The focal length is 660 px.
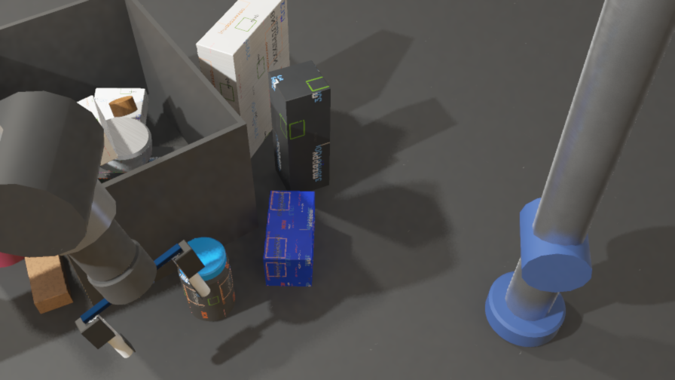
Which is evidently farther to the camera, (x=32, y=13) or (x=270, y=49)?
(x=32, y=13)

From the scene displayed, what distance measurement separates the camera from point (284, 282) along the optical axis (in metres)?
0.938

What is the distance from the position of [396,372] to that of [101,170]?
0.521m

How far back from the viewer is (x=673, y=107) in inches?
47.66

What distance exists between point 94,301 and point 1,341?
0.131 metres

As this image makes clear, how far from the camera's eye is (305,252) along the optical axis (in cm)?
90.1

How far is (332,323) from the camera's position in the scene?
2.980ft

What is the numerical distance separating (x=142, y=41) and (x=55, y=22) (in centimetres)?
13.2

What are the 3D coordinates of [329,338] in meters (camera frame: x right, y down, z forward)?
(-0.011, 0.201, 0.894)

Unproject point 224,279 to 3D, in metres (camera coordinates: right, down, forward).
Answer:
(-0.145, 0.115, 0.851)

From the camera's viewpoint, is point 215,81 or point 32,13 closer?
point 215,81

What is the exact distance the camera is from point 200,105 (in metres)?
0.960

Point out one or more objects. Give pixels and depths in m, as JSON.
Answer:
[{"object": "cylinder", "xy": [123, 106], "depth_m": 0.964}, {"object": "jar", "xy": [213, 278], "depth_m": 0.836}, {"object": "box", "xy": [289, 239], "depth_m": 0.915}, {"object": "can", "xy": [129, 144], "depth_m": 0.934}]

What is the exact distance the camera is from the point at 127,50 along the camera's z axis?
1115 millimetres

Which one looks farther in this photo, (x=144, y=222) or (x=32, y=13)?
(x=32, y=13)

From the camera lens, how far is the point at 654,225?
3.381 feet

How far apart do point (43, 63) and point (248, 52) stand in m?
0.340

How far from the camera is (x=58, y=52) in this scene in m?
1.041
